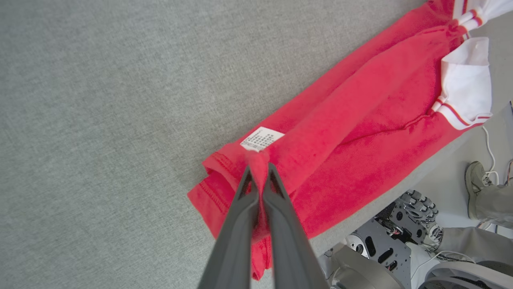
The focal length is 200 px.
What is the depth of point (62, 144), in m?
0.131
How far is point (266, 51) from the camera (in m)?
0.170
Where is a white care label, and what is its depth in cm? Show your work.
Location: (261, 139)
Endpoints: (245, 149), (273, 130)
Size in the image = √((273 − 245)² + (149 − 130)²) = 34 px
Physical size ≈ 2.8 cm
Depth = focal length × physical size ÷ size in the image = 200 × 2.8 ÷ 34 = 16.5 cm
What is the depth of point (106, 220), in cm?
14.0
